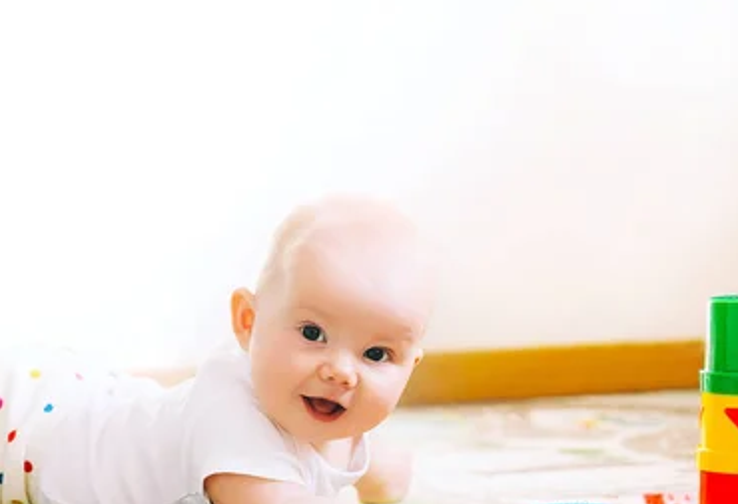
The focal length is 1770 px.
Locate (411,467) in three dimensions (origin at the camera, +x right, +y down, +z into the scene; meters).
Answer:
(0.04, 0.20, 1.60)

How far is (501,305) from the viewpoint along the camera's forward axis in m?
2.27

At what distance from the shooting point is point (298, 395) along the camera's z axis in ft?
4.07

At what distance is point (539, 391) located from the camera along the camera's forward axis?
7.41ft

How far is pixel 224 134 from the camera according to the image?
2.12 meters

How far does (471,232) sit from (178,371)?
42 cm

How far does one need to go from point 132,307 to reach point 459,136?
18.4 inches

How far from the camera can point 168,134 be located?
2.10 m

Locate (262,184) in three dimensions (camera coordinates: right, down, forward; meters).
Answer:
(-0.13, -0.08, 2.13)

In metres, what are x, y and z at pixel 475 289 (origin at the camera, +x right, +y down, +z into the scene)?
(0.14, 0.05, 2.25)

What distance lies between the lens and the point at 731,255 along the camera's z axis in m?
2.37

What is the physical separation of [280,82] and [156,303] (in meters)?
0.31

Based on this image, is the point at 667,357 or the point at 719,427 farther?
the point at 667,357

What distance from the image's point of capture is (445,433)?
1.96 m

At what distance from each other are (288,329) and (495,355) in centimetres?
104

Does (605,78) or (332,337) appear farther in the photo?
(605,78)

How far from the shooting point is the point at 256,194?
6.99 feet

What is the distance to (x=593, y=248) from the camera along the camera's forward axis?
2.30 metres

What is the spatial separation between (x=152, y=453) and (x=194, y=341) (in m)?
0.80

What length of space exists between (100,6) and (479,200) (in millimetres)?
538

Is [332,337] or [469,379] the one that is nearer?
[332,337]
